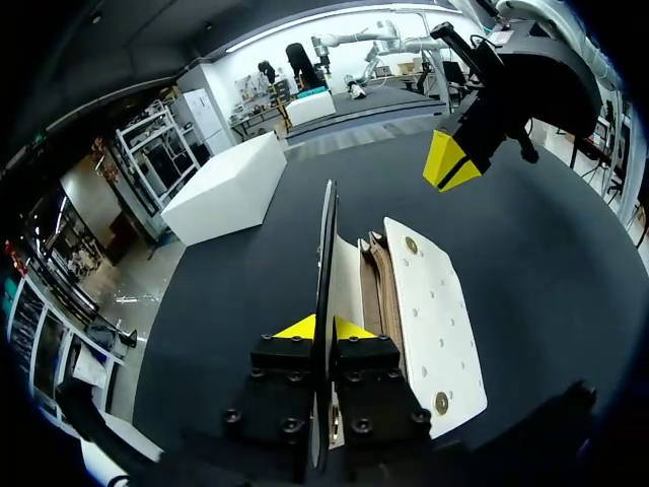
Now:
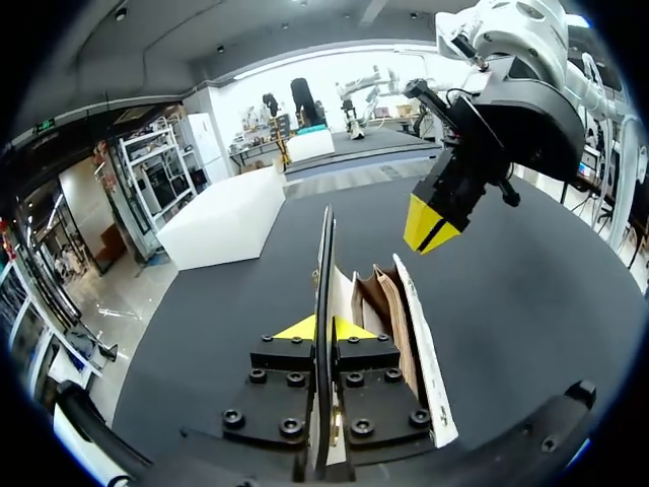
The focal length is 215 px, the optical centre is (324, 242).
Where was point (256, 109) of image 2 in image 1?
[252, 78]
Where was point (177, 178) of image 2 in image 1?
[180, 156]
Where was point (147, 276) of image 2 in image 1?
[159, 256]
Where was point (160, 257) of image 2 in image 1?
[170, 236]
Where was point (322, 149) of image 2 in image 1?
[324, 111]
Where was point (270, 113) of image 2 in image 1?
[268, 80]
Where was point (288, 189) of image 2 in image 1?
[289, 153]
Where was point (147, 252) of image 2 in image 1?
[157, 233]
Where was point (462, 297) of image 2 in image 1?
[472, 258]
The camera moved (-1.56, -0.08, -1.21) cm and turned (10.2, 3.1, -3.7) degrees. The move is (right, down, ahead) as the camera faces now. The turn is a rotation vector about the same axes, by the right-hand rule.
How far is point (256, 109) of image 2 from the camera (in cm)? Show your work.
Same point in image 1: (252, 78)
Lens distortion: too large to triangulate
Depth ≈ 457.3 cm
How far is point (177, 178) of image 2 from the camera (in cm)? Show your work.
Same point in image 1: (180, 156)
Lens distortion: too large to triangulate
Depth ≈ 318.6 cm
